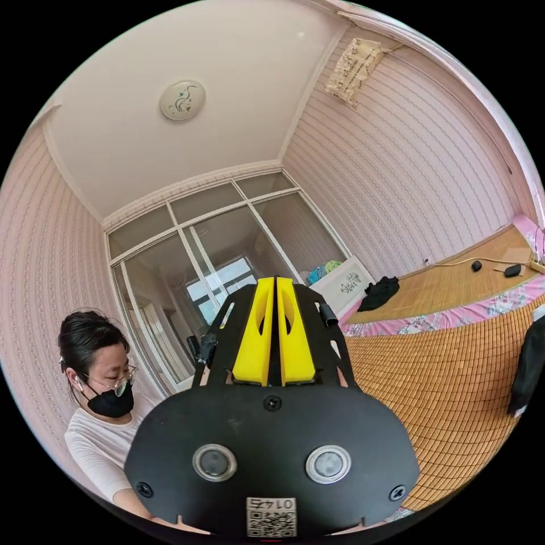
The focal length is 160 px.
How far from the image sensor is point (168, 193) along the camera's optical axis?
1511 millimetres

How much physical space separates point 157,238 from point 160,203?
0.467 metres

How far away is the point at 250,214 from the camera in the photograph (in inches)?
70.45

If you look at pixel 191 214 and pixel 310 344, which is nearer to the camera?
pixel 310 344

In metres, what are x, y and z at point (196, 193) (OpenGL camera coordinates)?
(-0.955, 1.065, -1.689)

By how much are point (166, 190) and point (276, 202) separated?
1.372 meters

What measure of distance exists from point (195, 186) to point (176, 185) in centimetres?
22.8

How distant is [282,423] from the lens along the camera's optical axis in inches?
1.50

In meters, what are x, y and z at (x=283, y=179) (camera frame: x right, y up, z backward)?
(0.133, 1.415, -2.008)

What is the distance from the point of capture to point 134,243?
140.3cm

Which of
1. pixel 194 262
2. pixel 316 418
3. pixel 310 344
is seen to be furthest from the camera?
pixel 194 262

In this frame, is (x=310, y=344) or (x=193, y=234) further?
(x=193, y=234)

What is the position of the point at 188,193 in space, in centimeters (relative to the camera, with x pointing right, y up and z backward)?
(-104.8, 104.6, -163.9)

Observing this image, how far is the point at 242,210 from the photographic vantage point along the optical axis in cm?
177.7

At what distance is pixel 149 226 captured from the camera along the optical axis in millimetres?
1479

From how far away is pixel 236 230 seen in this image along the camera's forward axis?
1723 millimetres

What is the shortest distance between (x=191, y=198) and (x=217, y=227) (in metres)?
0.558

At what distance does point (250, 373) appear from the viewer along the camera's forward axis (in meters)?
0.059

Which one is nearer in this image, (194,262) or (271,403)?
(271,403)

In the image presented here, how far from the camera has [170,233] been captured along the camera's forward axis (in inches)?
60.23

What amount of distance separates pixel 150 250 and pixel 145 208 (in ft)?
1.765

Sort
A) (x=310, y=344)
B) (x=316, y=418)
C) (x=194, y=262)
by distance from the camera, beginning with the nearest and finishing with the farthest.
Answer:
(x=316, y=418) → (x=310, y=344) → (x=194, y=262)

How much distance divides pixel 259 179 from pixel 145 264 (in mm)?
1776
